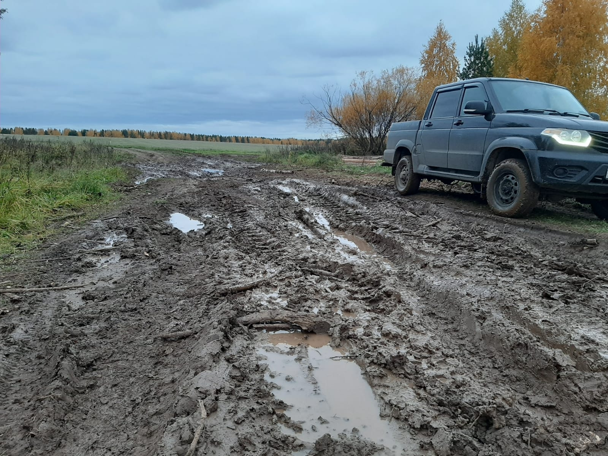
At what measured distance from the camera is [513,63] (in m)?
26.2

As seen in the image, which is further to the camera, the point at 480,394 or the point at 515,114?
the point at 515,114

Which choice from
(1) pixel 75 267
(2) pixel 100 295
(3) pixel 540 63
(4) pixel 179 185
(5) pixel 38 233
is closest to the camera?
(2) pixel 100 295

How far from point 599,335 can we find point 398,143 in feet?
23.3

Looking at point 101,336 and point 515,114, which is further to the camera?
point 515,114

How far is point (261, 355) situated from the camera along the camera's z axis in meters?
3.18

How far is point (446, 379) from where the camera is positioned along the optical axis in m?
2.85

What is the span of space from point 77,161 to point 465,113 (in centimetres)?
1289

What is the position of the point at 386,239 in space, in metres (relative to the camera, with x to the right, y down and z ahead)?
(1.20, 0.17, 6.08)

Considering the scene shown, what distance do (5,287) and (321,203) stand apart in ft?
20.1

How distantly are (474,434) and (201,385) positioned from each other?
165 cm

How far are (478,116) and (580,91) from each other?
1812 cm

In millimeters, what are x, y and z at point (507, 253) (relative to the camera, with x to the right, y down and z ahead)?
(2492, 309, 5086)

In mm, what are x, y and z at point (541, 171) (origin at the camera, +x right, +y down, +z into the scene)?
(3421, -812, 5988)

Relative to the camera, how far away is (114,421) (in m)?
2.44

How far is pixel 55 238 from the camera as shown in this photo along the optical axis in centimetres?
619

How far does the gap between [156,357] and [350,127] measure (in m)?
22.2

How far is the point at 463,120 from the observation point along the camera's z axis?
25.2ft

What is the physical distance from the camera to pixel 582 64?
2097 cm

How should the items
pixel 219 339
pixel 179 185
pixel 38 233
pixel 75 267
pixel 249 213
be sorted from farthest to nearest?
pixel 179 185 > pixel 249 213 > pixel 38 233 > pixel 75 267 > pixel 219 339

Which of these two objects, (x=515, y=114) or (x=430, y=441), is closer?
(x=430, y=441)

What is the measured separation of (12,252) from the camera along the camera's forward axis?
5414 millimetres

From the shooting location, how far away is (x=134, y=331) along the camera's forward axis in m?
3.52
